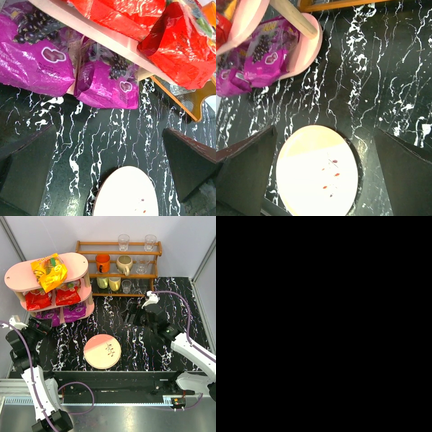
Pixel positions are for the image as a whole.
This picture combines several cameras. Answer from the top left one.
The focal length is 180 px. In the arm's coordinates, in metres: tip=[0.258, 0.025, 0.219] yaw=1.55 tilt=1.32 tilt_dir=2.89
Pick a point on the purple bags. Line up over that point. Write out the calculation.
Purple bags: at (23, 52)
Going straight down, the gripper lands at: (23, 151)
Gap right in the image ≈ -0.052 m
Gap up in the image ≈ 0.115 m
Image right, in the arm's axes = (cos(yaw), sin(yaw)) = (cos(1.55), sin(1.55)) = (0.021, 1.000)
Image up, in the arm's axes = (-sin(yaw), cos(yaw)) = (-1.000, 0.021)
Move = gap right * image right + gap up * image up = -0.052 * (0.021, 1.000) + 0.115 * (-1.000, 0.021) = (-0.116, -0.050) m
Goal = tip + move = (0.258, 0.025) + (-0.116, -0.050) = (0.142, -0.025) m
Length of the move = sqrt((-0.116)^2 + (-0.050)^2) = 0.126 m
Lined up before moving (within 0.02 m)? 0.126 >= 0.02, so no
